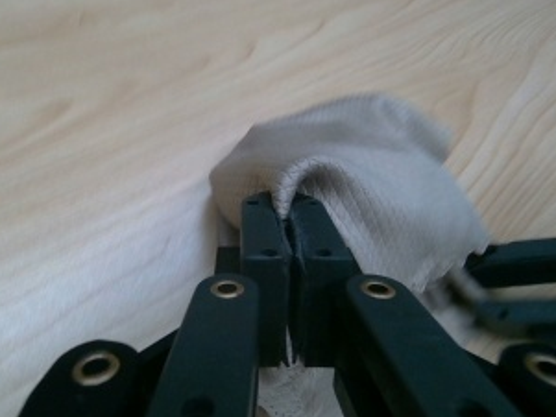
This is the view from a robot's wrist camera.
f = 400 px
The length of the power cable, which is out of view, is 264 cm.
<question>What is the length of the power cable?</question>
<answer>264 cm</answer>
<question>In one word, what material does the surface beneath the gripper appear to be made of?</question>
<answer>Wood</answer>
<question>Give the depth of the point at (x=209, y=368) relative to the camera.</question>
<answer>Depth: 2.1 in.</answer>
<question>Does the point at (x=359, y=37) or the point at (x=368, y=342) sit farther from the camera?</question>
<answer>The point at (x=359, y=37).</answer>
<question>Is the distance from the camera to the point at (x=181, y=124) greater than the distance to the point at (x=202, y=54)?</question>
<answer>no</answer>
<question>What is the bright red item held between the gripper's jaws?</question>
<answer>The item is light grey, not red.</answer>
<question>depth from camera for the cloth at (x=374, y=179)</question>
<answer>I'd estimate 5.5 in.</answer>
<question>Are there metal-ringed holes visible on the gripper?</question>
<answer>Yes, there are.</answer>
